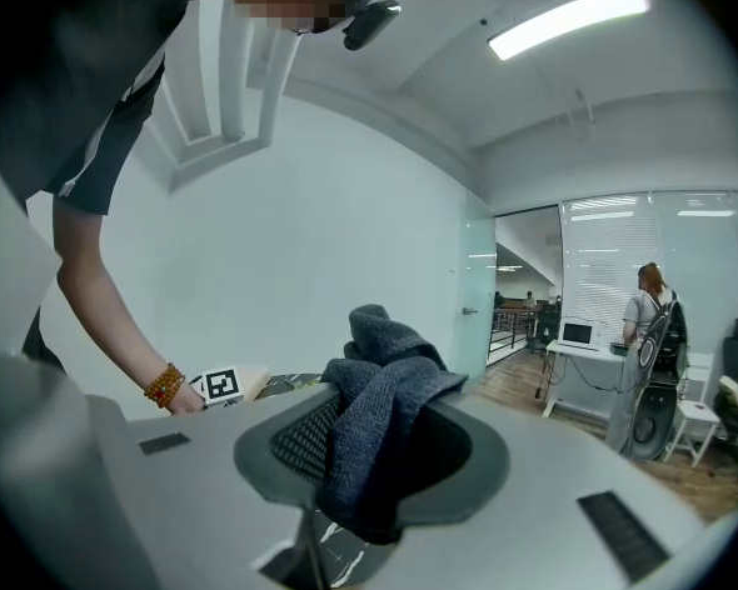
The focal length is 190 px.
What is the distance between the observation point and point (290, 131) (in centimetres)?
99.7

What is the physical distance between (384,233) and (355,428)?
4.718 feet

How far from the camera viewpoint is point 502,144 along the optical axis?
1.790m

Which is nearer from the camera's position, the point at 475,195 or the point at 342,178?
the point at 342,178

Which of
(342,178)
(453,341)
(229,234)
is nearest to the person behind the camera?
(229,234)

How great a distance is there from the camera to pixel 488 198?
2126 millimetres

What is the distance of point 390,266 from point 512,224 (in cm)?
297.4

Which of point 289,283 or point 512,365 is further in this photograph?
point 512,365

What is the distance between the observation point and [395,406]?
0.082 metres

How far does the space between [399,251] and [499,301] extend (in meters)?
3.262

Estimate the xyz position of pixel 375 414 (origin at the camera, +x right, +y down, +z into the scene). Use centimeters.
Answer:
(0.3, 5.5, 7.8)

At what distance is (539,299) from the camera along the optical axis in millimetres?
3472

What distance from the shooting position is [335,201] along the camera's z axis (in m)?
1.199

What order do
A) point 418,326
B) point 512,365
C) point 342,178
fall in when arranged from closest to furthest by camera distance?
point 342,178 < point 418,326 < point 512,365

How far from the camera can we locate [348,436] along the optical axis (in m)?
0.074

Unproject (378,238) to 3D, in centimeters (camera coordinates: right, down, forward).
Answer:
(6.9, -42.8, 137.9)

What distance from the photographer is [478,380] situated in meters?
2.131

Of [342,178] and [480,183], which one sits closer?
[342,178]

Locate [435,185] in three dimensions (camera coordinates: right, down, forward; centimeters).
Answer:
(66.7, -110.5, 167.5)

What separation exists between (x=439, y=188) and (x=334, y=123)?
3.814ft

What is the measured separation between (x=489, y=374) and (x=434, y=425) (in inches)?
125.14

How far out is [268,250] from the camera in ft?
3.334

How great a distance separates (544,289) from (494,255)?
8.918 feet
